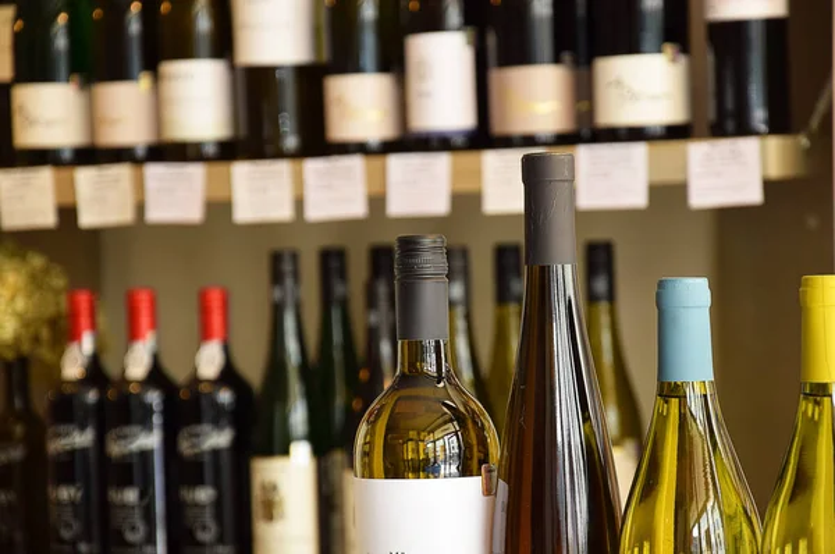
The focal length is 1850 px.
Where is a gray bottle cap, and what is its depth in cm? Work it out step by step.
Position in the image: (549, 209)
Edge pixels: (547, 153), (550, 265)
Size in the image = √((550 - 547)² + (265 - 153)²) = 112 px
Real size ≈ 7.3 cm
Distance from the camera = focal length · real size / size in the image = 1850 · 7.3 / 112 = 120.6 cm
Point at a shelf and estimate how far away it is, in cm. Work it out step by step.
Position in the image: (468, 169)
Edge pixels: (56, 185), (807, 157)
Size in the image = √((807 - 56)² + (185 - 157)²) = 752 px
Real size ≈ 68.4 cm
Distance from the camera = focal length · real size / size in the image = 1850 · 68.4 / 752 = 168.3 cm
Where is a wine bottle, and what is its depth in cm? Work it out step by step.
Position in the image: (611, 362)
Edge pixels: (594, 242), (625, 499)
Size in the image = √((625 - 594)² + (499 - 242)²) = 259 px
Real size ≈ 27.1 cm
Distance from the camera = focal length · real size / size in the image = 1850 · 27.1 / 259 = 193.6 cm
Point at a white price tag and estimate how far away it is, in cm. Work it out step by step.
Position in the image: (613, 176)
Edge pixels: (576, 180), (649, 173)
Size in the image = √((649 - 576)² + (180 - 173)²) = 73 px
Real size ≈ 6.6 cm
Distance from the camera = focal length · real size / size in the image = 1850 · 6.6 / 73 = 167.3 cm
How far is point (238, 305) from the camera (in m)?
2.115
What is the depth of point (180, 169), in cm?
178.7
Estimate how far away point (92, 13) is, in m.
2.021
